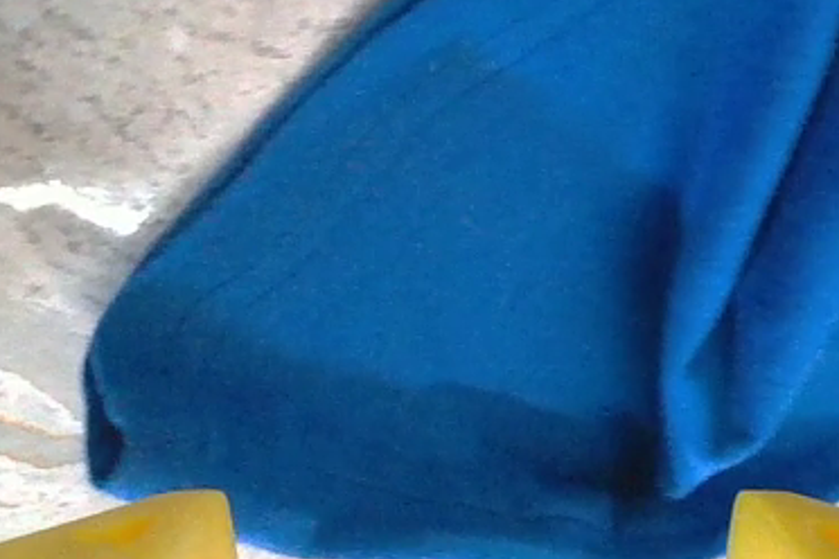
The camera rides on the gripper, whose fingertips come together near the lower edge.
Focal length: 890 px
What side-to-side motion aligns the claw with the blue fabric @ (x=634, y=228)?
right 29 mm

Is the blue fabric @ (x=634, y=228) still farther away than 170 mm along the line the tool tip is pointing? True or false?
false

